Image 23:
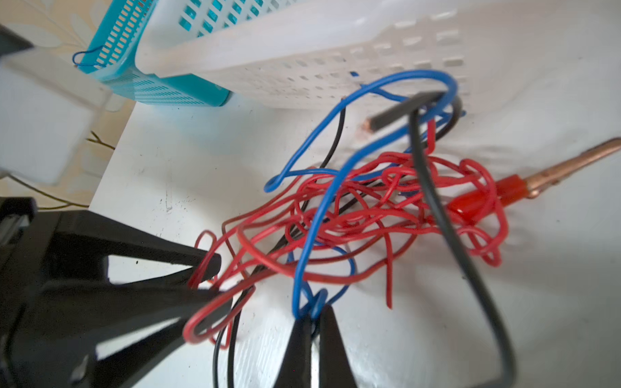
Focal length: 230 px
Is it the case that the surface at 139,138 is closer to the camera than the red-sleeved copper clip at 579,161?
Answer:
No.
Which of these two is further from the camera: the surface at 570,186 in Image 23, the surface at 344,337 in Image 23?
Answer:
The surface at 344,337 in Image 23.
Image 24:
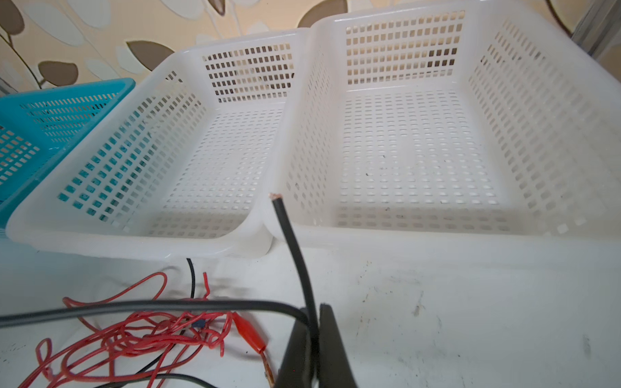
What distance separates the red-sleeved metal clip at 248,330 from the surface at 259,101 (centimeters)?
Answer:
35.4cm.
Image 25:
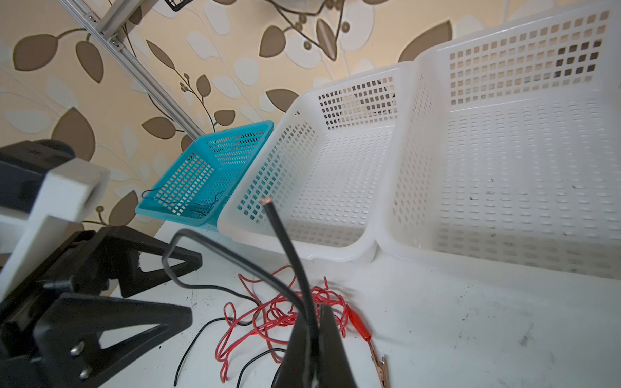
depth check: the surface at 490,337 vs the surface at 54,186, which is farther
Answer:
The surface at 490,337.
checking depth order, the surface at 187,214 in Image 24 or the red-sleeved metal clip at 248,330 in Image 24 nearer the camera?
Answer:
The red-sleeved metal clip at 248,330 in Image 24.
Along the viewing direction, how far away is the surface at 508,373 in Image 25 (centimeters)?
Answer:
19.7cm.
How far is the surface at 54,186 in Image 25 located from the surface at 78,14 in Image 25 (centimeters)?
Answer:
77.4cm.
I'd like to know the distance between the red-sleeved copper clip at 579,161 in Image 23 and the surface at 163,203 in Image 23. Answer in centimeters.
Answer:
38.3cm.
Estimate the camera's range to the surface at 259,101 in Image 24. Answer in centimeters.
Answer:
42.5cm.
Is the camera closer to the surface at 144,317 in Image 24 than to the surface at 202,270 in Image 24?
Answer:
Yes.
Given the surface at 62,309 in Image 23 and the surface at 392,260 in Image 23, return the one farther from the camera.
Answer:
The surface at 392,260 in Image 23.
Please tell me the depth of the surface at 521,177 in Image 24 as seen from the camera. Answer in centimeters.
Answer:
22.8cm.
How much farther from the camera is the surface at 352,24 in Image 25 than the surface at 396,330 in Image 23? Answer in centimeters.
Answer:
29.7cm.
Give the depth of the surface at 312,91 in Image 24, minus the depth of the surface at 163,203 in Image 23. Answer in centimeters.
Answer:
-4.5cm.
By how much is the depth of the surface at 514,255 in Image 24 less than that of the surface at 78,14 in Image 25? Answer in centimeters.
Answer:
47.3cm.
